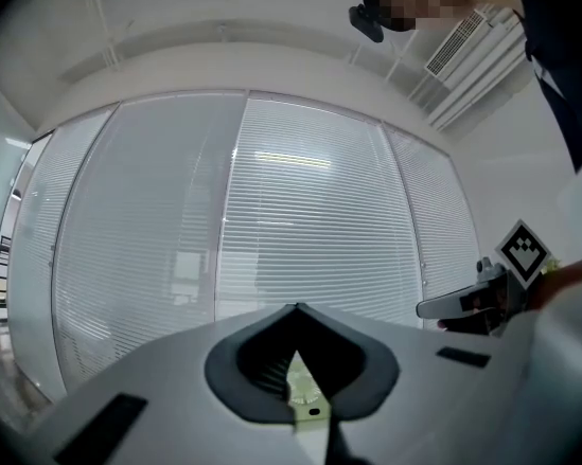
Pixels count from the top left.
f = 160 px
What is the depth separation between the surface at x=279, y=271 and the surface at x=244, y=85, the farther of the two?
19.8 centimetres farther.

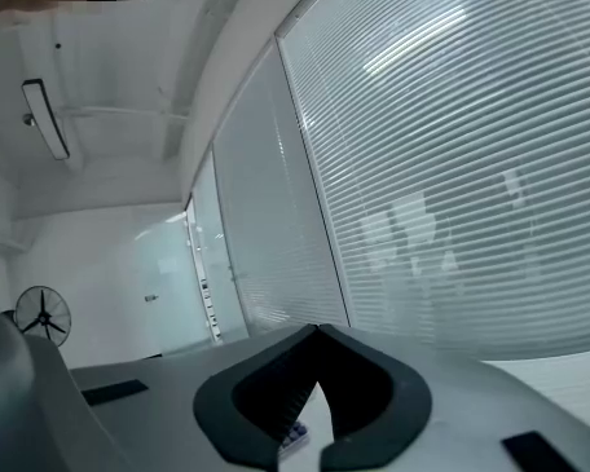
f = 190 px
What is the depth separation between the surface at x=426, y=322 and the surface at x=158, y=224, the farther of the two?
228.8 centimetres farther.

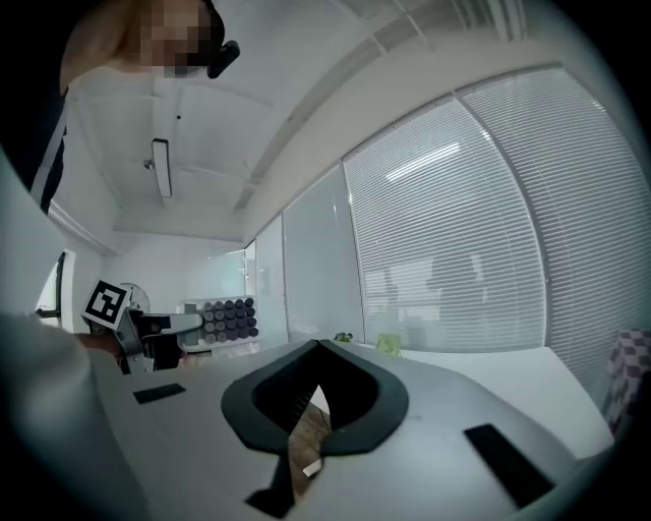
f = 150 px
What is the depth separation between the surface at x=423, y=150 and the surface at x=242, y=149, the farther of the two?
109.4 centimetres farther.

